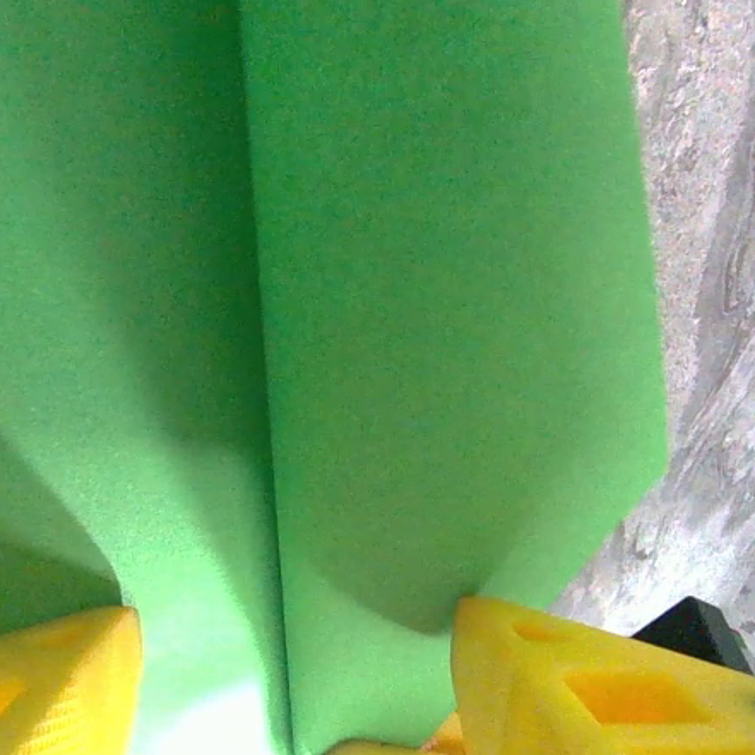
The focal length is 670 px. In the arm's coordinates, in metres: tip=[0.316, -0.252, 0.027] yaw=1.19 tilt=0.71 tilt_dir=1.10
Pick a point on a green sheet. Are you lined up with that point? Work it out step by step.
Green sheet: pixel (28, 273)
Going straight down, the gripper lands at: (244, 596)
Error right in the image ≈ -0.021 m
Error up in the image ≈ 0.055 m
Image right, in the arm's axes = (cos(yaw), sin(yaw)) = (cos(1.19), sin(1.19)) = (0.372, 0.928)
Image up, in the arm's axes = (-sin(yaw), cos(yaw)) = (-0.928, 0.372)
Move = error right · image right + error up · image up = -0.021 · (0.372, 0.928) + 0.055 · (-0.928, 0.372) = (-0.059, 0.001) m
Goal = tip + move = (0.316, -0.252) + (-0.059, 0.001) = (0.257, -0.251) m
Length of the move = √((-0.059)² + 0.001²) = 0.059 m
Lined up (within 0.02 m)? 0.059 ≥ 0.02, so no
